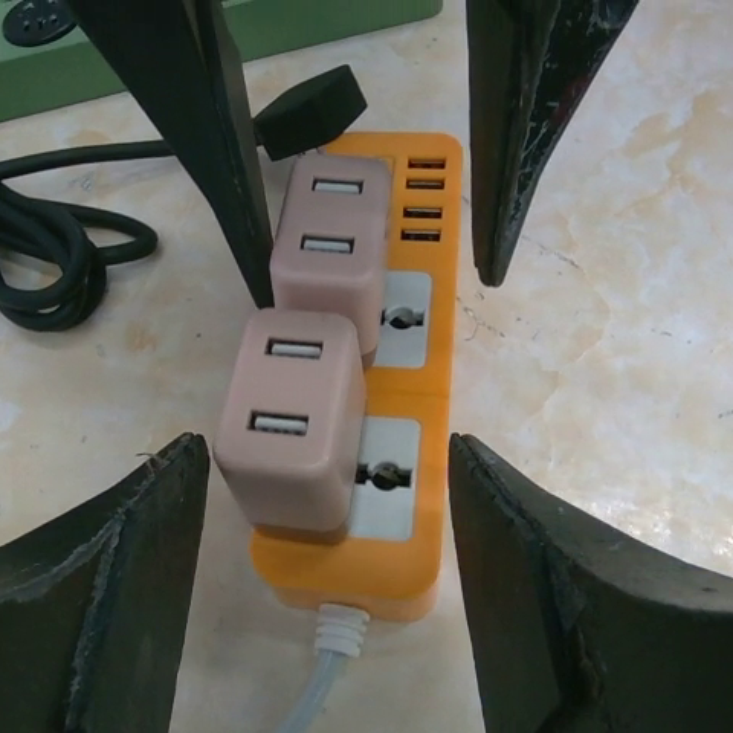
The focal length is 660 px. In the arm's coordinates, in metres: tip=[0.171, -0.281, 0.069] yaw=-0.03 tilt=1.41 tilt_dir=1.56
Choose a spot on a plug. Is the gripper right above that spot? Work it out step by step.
Plug: at (330, 240)
Going straight down, the gripper lands at: (325, 452)
Gap right in the image ≈ 0.005 m
Gap up in the image ≈ 0.040 m
Image right, in the arm's axes = (cos(yaw), sin(yaw)) = (cos(-0.03), sin(-0.03)) = (1.000, -0.030)
Image up, in the arm's axes = (-sin(yaw), cos(yaw)) = (0.030, 1.000)
Move = gap right × image right + gap up × image up = 0.005 × (1.000, -0.030) + 0.040 × (0.030, 1.000) = (0.006, 0.040) m
Target = tip + move = (0.171, -0.281) + (0.006, 0.040) = (0.177, -0.241) m
Distance to move = √(0.006² + 0.040²) = 0.040 m
Lined up (within 0.02 m)? 0.040 ≥ 0.02, so no
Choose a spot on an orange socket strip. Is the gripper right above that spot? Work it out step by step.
Orange socket strip: at (374, 576)
Going straight down, the gripper lands at: (325, 452)
Gap right in the image ≈ 0.008 m
Gap up in the image ≈ -0.023 m
Image right, in the arm's axes = (cos(yaw), sin(yaw)) = (cos(-0.03), sin(-0.03)) = (1.000, -0.030)
Image up, in the arm's axes = (-sin(yaw), cos(yaw)) = (0.030, 1.000)
Move = gap right × image right + gap up × image up = 0.008 × (1.000, -0.030) + (-0.023) × (0.030, 1.000) = (0.007, -0.023) m
Target = tip + move = (0.171, -0.281) + (0.007, -0.023) = (0.178, -0.304) m
Distance to move = √(0.007² + (-0.023)²) = 0.024 m
Lined up (within 0.02 m)? 0.024 ≥ 0.02, so no
